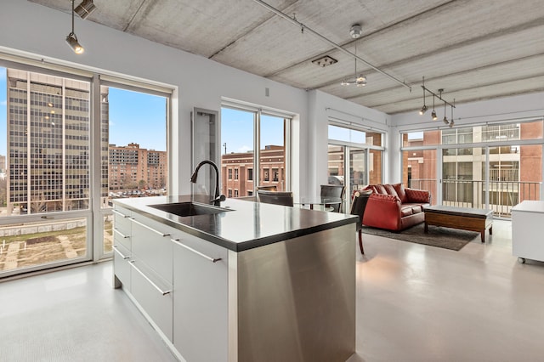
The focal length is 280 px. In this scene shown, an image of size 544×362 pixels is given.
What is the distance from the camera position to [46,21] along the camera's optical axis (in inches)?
119

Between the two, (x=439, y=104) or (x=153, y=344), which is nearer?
(x=153, y=344)

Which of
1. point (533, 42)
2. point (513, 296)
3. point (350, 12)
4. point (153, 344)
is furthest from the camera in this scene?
point (533, 42)

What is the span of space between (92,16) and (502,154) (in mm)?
8678

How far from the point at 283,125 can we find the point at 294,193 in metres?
1.49

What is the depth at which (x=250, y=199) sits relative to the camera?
5258mm

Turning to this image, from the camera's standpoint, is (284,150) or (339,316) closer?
(339,316)

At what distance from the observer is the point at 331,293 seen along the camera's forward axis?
5.25 feet

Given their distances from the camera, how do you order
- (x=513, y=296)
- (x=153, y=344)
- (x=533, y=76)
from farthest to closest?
(x=533, y=76) > (x=513, y=296) > (x=153, y=344)

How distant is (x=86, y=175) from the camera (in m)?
3.54

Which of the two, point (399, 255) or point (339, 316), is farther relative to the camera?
point (399, 255)

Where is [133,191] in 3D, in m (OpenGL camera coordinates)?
(-1.97, -0.15, -3.97)

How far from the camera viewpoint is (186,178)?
4.21 m

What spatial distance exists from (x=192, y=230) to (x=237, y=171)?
385 centimetres

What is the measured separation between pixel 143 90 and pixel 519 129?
8.09 meters

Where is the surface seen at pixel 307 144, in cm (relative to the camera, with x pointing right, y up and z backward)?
(77, 79, -610)

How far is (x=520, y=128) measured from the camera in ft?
21.6

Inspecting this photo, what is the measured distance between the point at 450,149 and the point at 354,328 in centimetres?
755

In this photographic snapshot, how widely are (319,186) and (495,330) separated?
4137 mm

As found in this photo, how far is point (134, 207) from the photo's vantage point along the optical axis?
2.17 metres

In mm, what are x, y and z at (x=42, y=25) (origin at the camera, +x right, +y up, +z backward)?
(-2464, 1662, -3004)

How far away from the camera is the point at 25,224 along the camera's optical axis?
3.15 meters

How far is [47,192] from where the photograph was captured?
10.8 feet
